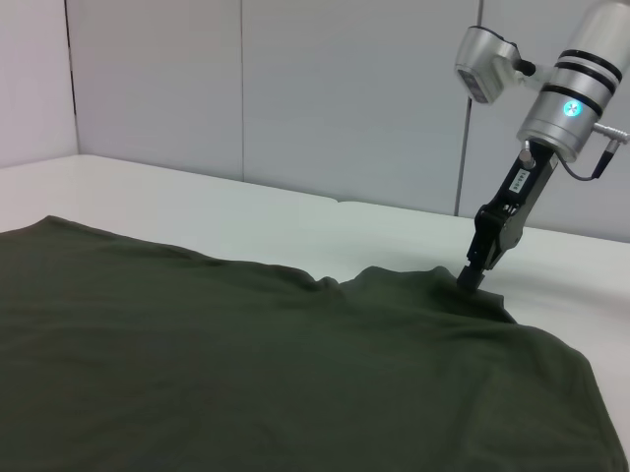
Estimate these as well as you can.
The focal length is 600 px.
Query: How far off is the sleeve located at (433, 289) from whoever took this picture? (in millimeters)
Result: 589 millimeters.
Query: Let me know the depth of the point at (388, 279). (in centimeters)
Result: 61.2 centimeters.
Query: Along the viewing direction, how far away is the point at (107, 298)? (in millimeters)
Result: 556 millimeters.
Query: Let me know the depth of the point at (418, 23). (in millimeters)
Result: 803 millimeters.
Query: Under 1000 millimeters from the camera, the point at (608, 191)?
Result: Yep.
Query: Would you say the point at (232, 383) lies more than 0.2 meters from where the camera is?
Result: Yep.
